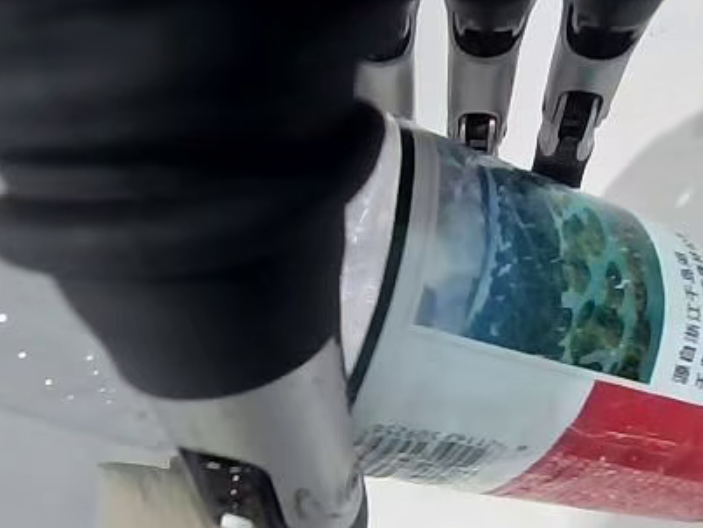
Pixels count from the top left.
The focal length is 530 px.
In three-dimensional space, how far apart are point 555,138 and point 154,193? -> About 0.113 metres.
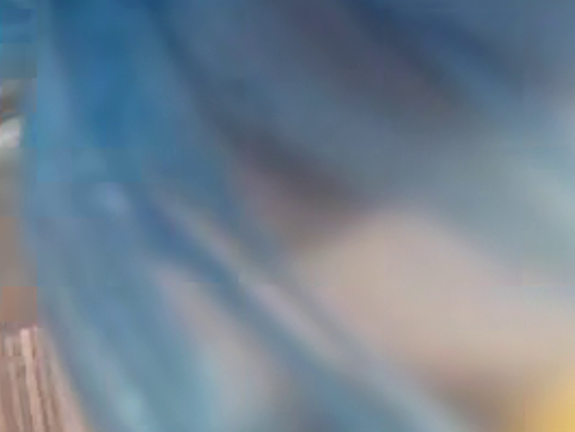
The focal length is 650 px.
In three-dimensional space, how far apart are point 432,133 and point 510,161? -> About 0.023 metres.
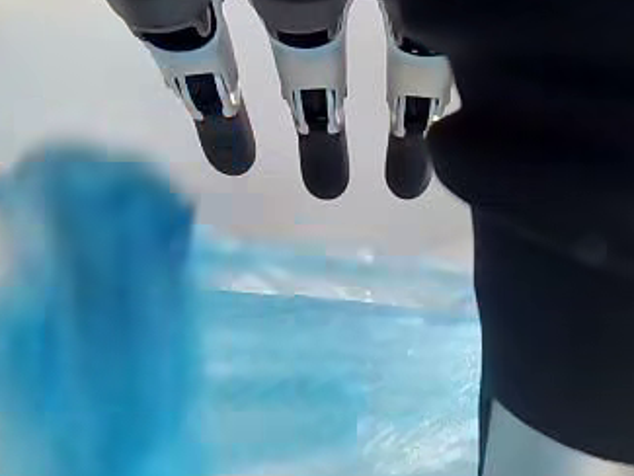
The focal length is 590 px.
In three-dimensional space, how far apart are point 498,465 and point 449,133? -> About 0.049 metres.
